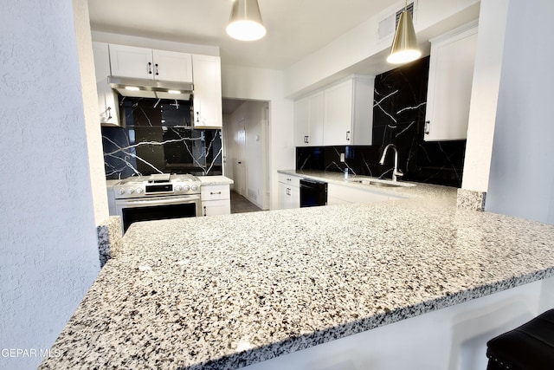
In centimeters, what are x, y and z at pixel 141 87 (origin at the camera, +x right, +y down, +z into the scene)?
(-145, -104, 257)

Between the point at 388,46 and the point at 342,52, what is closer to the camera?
the point at 388,46

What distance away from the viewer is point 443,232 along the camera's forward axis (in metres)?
0.87

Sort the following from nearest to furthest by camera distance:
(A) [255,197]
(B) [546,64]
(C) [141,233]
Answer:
(C) [141,233]
(B) [546,64]
(A) [255,197]

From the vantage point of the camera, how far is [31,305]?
2.05 feet

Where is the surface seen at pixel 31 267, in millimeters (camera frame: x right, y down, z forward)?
(-631, 211, 618)

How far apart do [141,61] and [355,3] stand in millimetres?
2306

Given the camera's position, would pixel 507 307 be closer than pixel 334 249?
No

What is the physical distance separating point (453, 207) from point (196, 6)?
8.72 ft

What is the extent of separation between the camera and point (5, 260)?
2.01 feet

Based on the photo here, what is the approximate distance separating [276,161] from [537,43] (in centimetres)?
343

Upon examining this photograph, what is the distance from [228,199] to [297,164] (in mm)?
1873

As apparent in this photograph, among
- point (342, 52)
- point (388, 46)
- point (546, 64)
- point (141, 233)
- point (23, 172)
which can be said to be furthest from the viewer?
point (342, 52)

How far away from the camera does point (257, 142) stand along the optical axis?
5023 mm

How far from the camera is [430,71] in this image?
200 centimetres

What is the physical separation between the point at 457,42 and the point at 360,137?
1.34 meters

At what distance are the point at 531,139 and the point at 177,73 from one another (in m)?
3.13

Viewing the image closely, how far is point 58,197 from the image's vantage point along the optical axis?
60cm

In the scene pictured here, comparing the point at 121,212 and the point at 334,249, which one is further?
the point at 121,212

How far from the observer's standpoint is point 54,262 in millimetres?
617

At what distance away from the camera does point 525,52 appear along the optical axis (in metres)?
1.09

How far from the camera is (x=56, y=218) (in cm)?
61

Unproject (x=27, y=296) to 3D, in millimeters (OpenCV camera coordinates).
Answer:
(-645, 288, 622)
